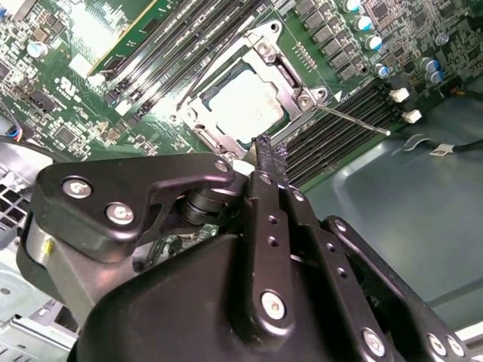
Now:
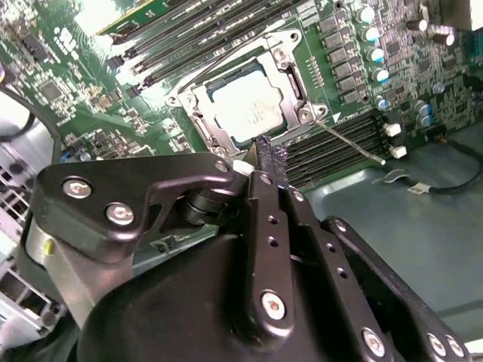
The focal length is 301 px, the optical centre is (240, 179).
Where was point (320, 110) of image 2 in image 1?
[319, 93]
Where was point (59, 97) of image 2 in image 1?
[73, 140]
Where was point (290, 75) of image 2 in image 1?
[280, 65]
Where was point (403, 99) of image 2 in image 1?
[405, 61]
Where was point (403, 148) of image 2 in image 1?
[416, 111]
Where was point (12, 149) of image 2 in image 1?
hidden
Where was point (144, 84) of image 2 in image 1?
[143, 110]
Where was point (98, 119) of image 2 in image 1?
[111, 151]
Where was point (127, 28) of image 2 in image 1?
[113, 62]
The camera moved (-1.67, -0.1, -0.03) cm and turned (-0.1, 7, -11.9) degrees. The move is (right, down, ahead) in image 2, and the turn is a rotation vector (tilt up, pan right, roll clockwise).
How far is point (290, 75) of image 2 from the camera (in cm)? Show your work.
Same point in image 1: (280, 65)
Lens distortion: small
Without the rotation = (280, 65) rotated by (0.1, -7, 11.9) degrees = (266, 73)
Parallax in x = 266 - 290 = -24 px
Pixels from centre = 266 - 240 = 26 px
Depth = (focal length × move right - pixels from centre × move ahead) / parallax = (301 × (-1.67) - 26 × (-0.03)) / (-24) = (-502.67 - (-0.78)) / (-24) = -501.89 / (-24) = 20.9 cm
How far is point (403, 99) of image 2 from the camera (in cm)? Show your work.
Same point in image 1: (405, 61)
Lens distortion: small
Without the rotation = (405, 61) rotated by (0.1, -7, 11.9) degrees = (379, 98)
Parallax in x = 379 - 403 = -24 px
Pixels from centre = 379 - 240 = 139 px
Depth = (focal length × move right - pixels from centre × move ahead) / parallax = (301 × (-1.67) - 139 × (-0.03)) / (-24) = (-502.67 - (-4.17)) / (-24) = -498.5 / (-24) = 20.8 cm
